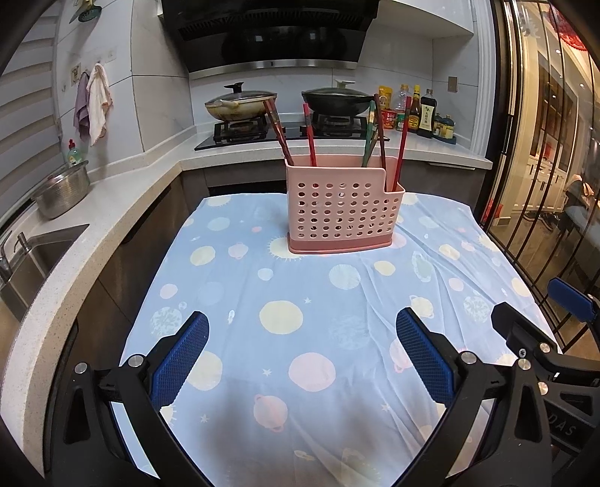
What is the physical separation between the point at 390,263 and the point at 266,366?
24.6cm

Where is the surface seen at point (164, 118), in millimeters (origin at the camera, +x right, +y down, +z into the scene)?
(-583, -538, 759)

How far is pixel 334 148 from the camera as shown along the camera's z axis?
0.72 metres

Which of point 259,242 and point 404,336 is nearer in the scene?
point 404,336

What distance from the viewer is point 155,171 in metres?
0.61

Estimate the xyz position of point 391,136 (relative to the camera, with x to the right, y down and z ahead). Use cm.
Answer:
(40.2, -47.4, 89.1)

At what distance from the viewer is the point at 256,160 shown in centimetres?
72.0

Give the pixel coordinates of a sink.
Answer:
[34, 254]

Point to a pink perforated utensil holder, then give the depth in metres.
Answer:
(343, 209), 0.333 metres

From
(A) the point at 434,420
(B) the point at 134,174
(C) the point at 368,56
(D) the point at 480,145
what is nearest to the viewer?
(A) the point at 434,420

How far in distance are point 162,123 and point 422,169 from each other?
42.79 inches

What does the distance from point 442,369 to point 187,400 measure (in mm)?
245

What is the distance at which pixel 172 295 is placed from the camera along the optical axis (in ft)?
0.98

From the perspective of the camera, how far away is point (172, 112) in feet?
2.69

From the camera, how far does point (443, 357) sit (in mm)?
67

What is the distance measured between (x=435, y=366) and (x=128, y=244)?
1.855 feet

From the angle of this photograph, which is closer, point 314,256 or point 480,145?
point 314,256

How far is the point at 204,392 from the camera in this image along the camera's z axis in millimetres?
195

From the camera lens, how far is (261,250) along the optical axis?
0.38m

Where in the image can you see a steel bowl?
(62, 191)
